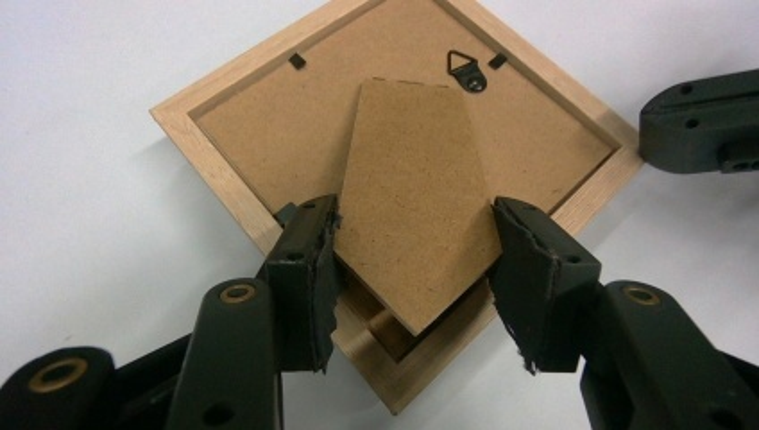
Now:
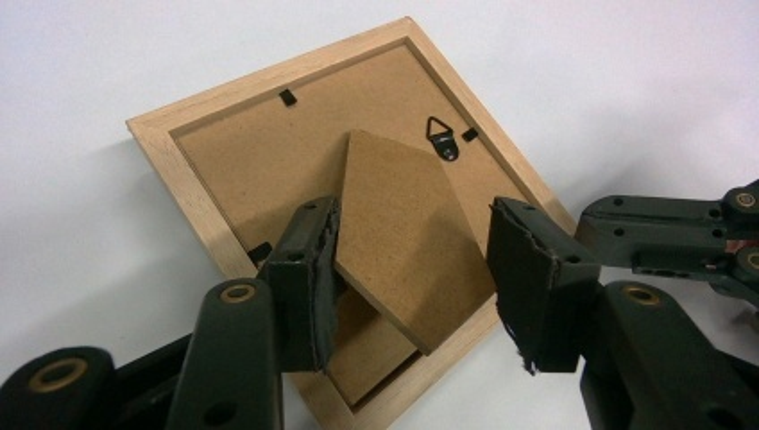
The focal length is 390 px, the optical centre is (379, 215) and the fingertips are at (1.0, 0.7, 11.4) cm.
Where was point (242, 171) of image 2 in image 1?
[261, 138]
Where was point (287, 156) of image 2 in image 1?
[303, 117]
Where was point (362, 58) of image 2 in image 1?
[368, 6]
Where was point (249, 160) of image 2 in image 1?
[266, 127]
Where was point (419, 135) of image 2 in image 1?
[440, 71]
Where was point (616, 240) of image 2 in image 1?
[689, 134]
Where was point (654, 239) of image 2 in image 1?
[741, 120]
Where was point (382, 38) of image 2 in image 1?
out of view
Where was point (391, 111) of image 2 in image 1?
[406, 54]
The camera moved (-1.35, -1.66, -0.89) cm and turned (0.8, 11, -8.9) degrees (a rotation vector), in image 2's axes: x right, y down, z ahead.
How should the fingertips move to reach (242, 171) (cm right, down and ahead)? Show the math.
Same point in image 1: (261, 138)
Lens distortion: small
With the camera's turn undone = (261, 138) rotated by (-0.8, -11, 8.9) degrees = (188, 113)
Disparity in y = 113 - 171 = -58 px
Pixels from centre = 113 - 215 = -102 px
Depth = (focal length * move down - pixels from centre * move ahead) / disparity = (390 * (-1.66) - (-102) * (-0.89)) / (-58) = (-647.4 - 90.78) / (-58) = -738.18 / (-58) = 12.7 cm
Right of the camera = (x - centre x) * depth / focal length = (242 - 379) * 12.7 / 390 = -4.5 cm
Down from the camera = (y - centre y) * depth / focal length = (171 - 215) * 12.7 / 390 = -1.4 cm
From the fingertips = (right, down, depth) - fingertips = (-4.5, -1.4, 12.7) - (1.0, 0.7, 11.4) = (-5.5, -2.1, 1.3) cm
Between the fingers? no
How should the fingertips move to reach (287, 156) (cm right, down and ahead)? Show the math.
Same point in image 1: (303, 117)
Lens distortion: small
With the camera's turn undone = (303, 117) rotated by (-0.8, -11, 8.9) degrees = (239, 101)
Disparity in y = 101 - 156 = -55 px
Pixels from centre = 101 - 215 = -114 px
Depth = (focal length * move down - pixels from centre * move ahead) / disparity = (390 * (-1.66) - (-114) * (-0.89)) / (-55) = (-647.4 - 101.46) / (-55) = -748.86 / (-55) = 13.6 cm
Right of the camera = (x - centre x) * depth / focal length = (287 - 379) * 13.6 / 390 = -3.2 cm
Down from the camera = (y - centre y) * depth / focal length = (156 - 215) * 13.6 / 390 = -2.1 cm
From the fingertips = (right, down, depth) - fingertips = (-3.2, -2.1, 13.6) - (1.0, 0.7, 11.4) = (-4.2, -2.8, 2.2) cm
Between the fingers? no
